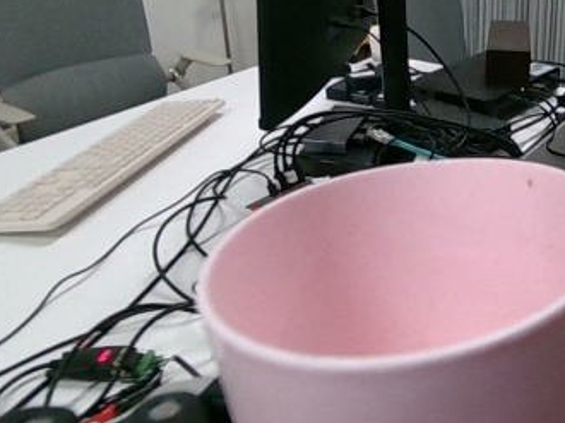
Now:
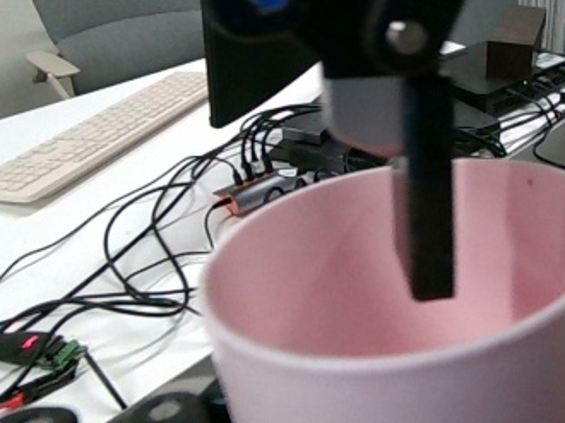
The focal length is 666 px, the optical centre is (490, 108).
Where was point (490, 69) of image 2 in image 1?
[489, 77]
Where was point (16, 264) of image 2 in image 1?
[56, 288]
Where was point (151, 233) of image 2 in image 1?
[192, 249]
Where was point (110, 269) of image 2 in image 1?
[163, 284]
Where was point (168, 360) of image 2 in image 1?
hidden
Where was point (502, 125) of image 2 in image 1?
[512, 127]
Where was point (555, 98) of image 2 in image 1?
[553, 101]
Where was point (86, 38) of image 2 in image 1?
[32, 86]
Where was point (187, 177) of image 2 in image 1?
[210, 194]
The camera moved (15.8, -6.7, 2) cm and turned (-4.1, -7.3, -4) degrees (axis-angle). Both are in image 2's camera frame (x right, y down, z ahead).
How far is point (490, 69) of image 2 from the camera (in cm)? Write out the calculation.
In image 1: (489, 77)
Lens distortion: small
Corrected for the turn = (489, 77) rotated by (4.1, 7.3, 4) degrees = (578, 32)
Shift in x = 578 - 490 = 88 px
Pixels from centre = 578 - 490 = 88 px
Depth = (focal length * move right - pixels from centre * move ahead) / shift = (666 * 15.8 - 88 * 2) / 88 = (10522.8 - 176) / 88 = 10346.8 / 88 = 117.6 cm
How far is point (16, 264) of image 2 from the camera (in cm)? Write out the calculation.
In image 1: (56, 288)
Lens distortion: too large to triangulate
Depth by eye ≈ 75.4 cm
